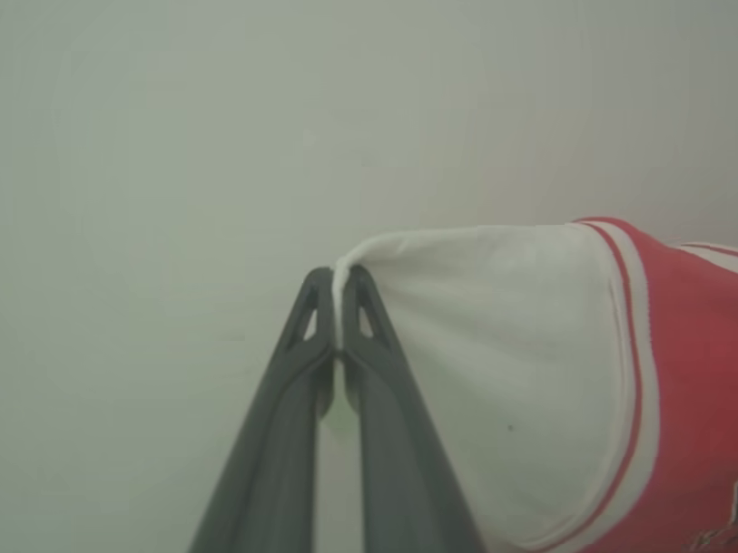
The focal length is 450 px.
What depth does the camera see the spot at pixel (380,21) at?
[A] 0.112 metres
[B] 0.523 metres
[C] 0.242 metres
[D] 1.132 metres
[C] 0.242 metres
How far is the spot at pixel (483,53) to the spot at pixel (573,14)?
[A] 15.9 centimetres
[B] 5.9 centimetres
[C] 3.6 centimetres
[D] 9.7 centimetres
[B] 5.9 centimetres
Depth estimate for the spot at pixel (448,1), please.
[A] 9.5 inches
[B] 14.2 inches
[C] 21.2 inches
[A] 9.5 inches
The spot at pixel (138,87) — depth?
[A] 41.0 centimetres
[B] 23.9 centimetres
[B] 23.9 centimetres
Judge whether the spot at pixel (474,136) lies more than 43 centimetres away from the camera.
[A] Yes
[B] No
[B] No
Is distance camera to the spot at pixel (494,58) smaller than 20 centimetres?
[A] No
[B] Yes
[A] No
